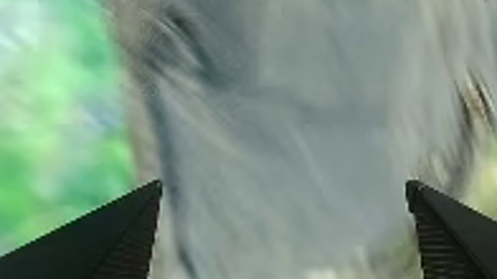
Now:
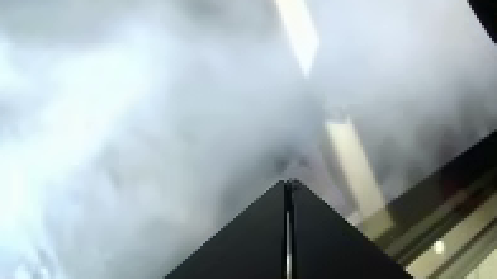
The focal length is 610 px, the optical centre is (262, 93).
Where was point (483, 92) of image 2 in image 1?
out of view
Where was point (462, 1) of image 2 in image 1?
out of view
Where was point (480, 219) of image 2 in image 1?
out of view
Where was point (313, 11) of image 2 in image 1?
out of view
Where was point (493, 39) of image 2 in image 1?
out of view
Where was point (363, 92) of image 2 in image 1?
out of view
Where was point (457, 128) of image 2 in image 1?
out of view
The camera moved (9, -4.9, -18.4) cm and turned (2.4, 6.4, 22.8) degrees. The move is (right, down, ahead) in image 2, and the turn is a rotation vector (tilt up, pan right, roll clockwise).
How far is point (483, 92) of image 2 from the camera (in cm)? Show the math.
Match in image 1: out of view, so can't triangulate
Depth by eye ≈ 74.6 cm
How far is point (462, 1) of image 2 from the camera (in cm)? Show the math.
Match in image 1: out of view, so can't triangulate
Depth by eye ≈ 76.2 cm
